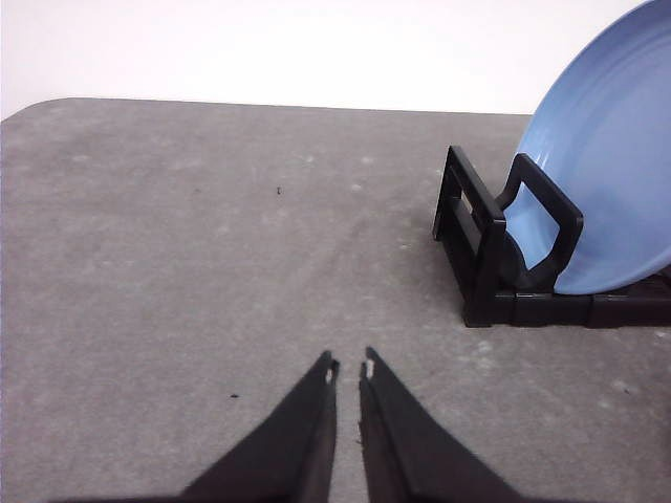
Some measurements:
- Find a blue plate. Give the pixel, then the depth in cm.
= (614, 177), 32.8cm
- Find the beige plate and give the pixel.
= Not visible
